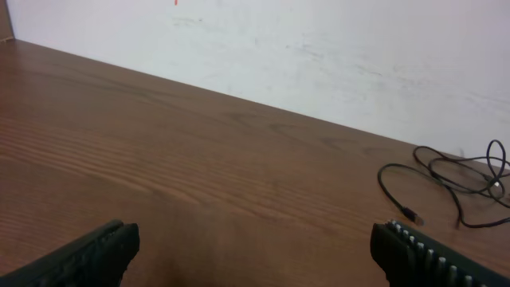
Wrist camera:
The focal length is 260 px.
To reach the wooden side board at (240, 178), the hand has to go left.
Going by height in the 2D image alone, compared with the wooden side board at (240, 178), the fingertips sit lower.
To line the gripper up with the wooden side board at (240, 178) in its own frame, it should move 1.0 inches to the left and 5.5 inches down.
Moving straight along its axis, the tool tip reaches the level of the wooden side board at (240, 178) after 9.7 inches.
